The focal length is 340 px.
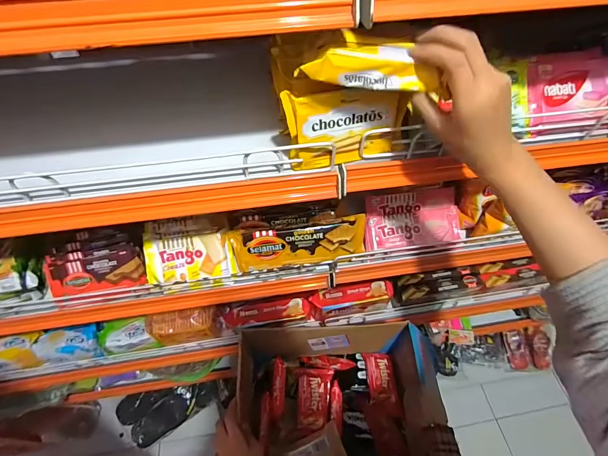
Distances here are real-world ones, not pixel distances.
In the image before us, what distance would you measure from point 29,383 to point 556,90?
1.222m

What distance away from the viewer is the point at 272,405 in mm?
702

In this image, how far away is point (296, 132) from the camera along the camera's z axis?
365 millimetres

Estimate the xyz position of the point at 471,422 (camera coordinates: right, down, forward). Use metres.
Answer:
(0.621, 0.718, 1.257)

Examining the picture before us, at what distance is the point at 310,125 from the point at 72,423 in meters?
1.192

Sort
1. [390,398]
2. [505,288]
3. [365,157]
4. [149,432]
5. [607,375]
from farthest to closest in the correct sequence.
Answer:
[149,432]
[505,288]
[390,398]
[365,157]
[607,375]

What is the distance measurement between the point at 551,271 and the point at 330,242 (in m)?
0.319

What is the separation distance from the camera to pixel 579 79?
42.6 centimetres

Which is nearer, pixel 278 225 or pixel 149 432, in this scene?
pixel 278 225

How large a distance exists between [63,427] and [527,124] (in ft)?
4.497

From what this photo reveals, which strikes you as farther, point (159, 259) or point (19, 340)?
point (19, 340)

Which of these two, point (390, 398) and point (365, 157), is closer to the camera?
point (365, 157)

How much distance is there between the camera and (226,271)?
58.2 cm

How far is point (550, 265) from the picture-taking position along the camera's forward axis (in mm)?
322

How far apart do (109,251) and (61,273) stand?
0.074 meters

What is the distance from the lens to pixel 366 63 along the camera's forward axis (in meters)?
0.293

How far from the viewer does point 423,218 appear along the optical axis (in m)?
0.625

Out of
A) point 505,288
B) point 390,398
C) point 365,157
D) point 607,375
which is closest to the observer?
point 607,375

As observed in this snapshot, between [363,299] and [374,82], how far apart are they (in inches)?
22.33

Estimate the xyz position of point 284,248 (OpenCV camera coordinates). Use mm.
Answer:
(-32, 34, 579)

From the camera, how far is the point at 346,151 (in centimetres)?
40.1

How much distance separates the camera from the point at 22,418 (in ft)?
3.227

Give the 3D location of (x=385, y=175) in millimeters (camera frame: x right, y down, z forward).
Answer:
(104, -67, 429)
